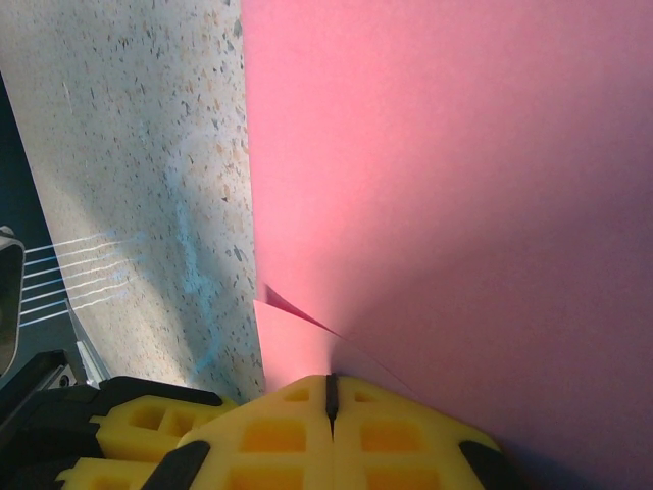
Order the spot at pixel (114, 389) and the spot at pixel (411, 301) by distance to the camera: which is closest? spot at pixel (411, 301)
Of the two, the spot at pixel (100, 326) and the spot at pixel (154, 438), which is closest to the camera? spot at pixel (154, 438)
Who is nearer to the camera, the spot at pixel (139, 413) or the spot at pixel (99, 351)? spot at pixel (139, 413)
